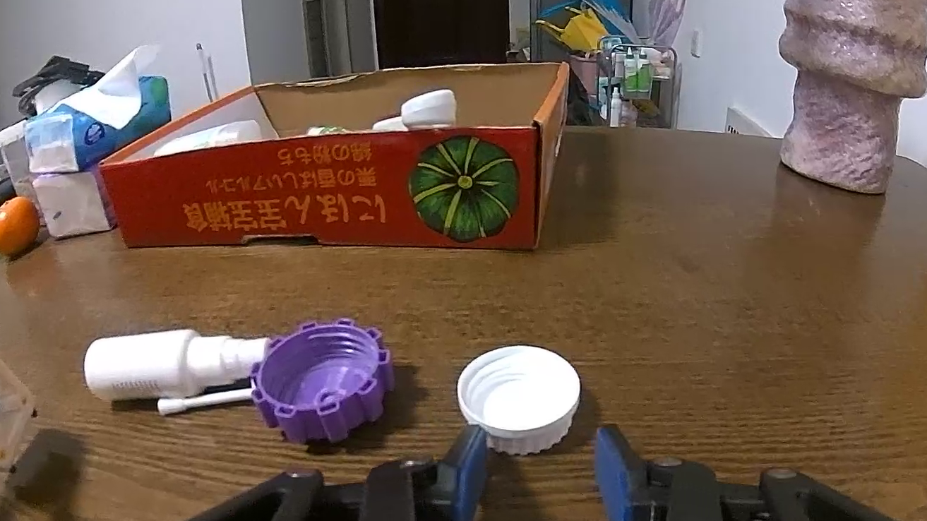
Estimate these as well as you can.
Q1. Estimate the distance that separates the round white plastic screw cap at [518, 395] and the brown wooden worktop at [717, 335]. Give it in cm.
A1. 10.7 centimetres

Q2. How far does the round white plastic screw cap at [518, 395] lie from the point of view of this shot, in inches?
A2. 6.5 inches

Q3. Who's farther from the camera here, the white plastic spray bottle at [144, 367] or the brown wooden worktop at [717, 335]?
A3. the brown wooden worktop

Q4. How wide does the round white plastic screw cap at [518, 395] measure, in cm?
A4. 3.8 centimetres

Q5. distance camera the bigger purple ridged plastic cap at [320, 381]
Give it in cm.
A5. 19.4 centimetres

